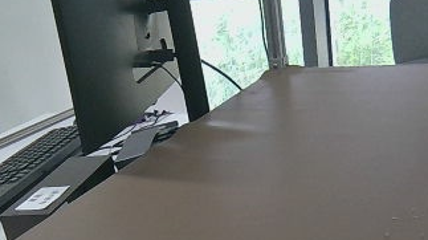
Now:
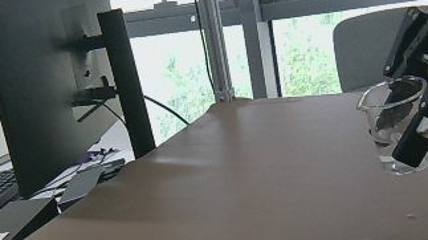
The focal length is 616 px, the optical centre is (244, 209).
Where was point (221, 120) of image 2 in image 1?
[274, 87]
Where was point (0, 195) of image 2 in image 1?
[59, 150]
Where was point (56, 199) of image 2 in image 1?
[112, 157]
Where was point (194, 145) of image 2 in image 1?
[246, 110]
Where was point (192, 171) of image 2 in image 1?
[245, 136]
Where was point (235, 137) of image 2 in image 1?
[287, 104]
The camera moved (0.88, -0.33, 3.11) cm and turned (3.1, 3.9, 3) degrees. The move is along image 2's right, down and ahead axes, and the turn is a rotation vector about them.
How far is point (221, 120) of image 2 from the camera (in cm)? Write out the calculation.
Same point in image 1: (274, 87)
Lens distortion: small
With the camera's turn undone = (274, 87) rotated by (-3.1, -3.9, -3) degrees = (226, 121)
Parallax in x = 226 − 221 = 5 px, too small to triangulate
Depth by eye ≈ 117.1 cm
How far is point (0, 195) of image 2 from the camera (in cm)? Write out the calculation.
Same point in image 1: (59, 150)
Lens distortion: small
With the camera's turn undone = (59, 150) rotated by (-3.1, -3.9, -3) degrees = (11, 194)
Parallax in x = 11 − 0 = 11 px
Pixels from centre = 11 − 244 = -233 px
Depth = (focal length × move right − pixels from centre × move ahead) / parallax = (616 × 0.88 − (-233) × 3.11) / 11 = (542.08 − (-724.63)) / 11 = 1266.71 / 11 = 115.2 cm
